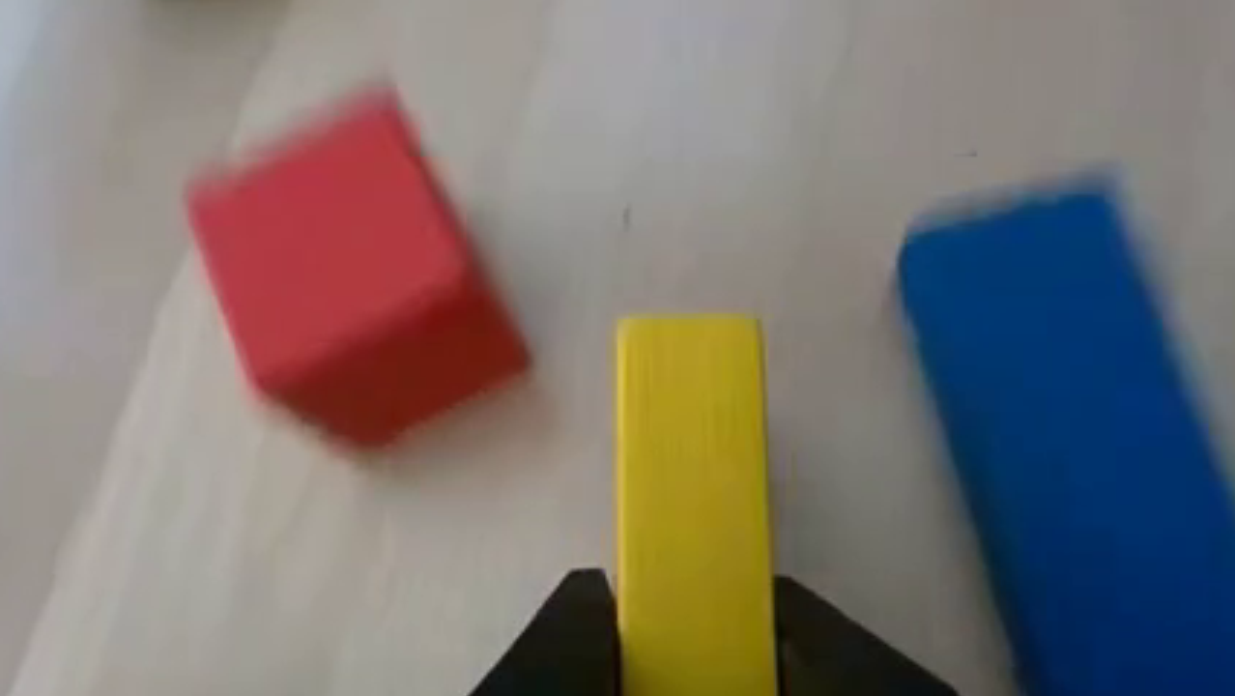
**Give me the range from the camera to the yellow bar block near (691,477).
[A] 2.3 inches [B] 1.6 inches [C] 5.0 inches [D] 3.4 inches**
D

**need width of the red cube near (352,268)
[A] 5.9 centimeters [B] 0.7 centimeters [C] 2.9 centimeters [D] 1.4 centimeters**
C

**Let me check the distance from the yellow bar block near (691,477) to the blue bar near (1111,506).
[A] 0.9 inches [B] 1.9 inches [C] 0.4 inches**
B

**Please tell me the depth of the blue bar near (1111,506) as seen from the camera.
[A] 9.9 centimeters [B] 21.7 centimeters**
A

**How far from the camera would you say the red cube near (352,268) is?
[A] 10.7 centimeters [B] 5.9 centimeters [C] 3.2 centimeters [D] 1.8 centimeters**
A

